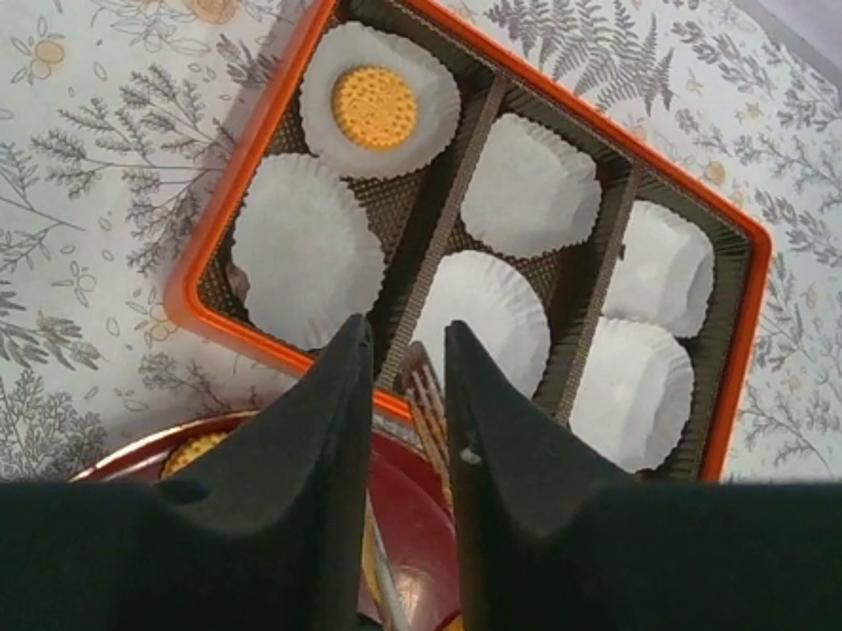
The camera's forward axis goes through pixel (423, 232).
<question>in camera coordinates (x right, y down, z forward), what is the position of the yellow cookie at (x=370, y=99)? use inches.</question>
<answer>-1.1, -2.9, 17.8</answer>
